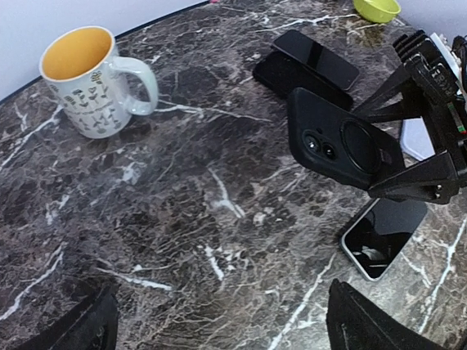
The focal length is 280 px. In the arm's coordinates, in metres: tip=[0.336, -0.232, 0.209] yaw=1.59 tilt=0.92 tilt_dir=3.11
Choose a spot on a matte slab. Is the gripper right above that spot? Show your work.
Matte slab: at (282, 81)
Spot straight below the gripper: (211, 299)
Gap right in the picture ≈ 0.103 m
Gap up in the picture ≈ 0.285 m
Picture right, in the arm's axes = (cos(yaw), sin(yaw)) = (cos(1.59), sin(1.59)) = (-0.019, 1.000)
Picture up, in the arm's axes = (-sin(yaw), cos(yaw)) = (-1.000, -0.019)
Move = gap right × picture right + gap up × picture up = 0.103 × (-0.019, 1.000) + 0.285 × (-1.000, -0.019) = (-0.287, 0.098) m
Goal = tip + move = (0.336, -0.232) + (-0.287, 0.098) = (0.049, -0.134) m
Length of the move = √((-0.287)² + 0.098²) = 0.303 m
Lined up (within 0.02 m)? 0.303 ≥ 0.02, so no
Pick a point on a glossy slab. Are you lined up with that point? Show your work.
Glossy slab: at (317, 56)
Spot straight below the gripper: (211, 299)
Gap right in the picture ≈ 0.173 m
Gap up in the picture ≈ 0.346 m
Picture right, in the arm's axes = (cos(yaw), sin(yaw)) = (cos(1.59), sin(1.59)) = (-0.019, 1.000)
Picture up, in the arm's axes = (-sin(yaw), cos(yaw)) = (-1.000, -0.019)
Move = gap right × picture right + gap up × picture up = 0.173 × (-0.019, 1.000) + 0.346 × (-1.000, -0.019) = (-0.349, 0.166) m
Goal = tip + move = (0.336, -0.232) + (-0.349, 0.166) = (-0.013, -0.066) m
Length of the move = √((-0.349)² + 0.166²) = 0.386 m
Lined up (within 0.02 m)? 0.386 ≥ 0.02, so no
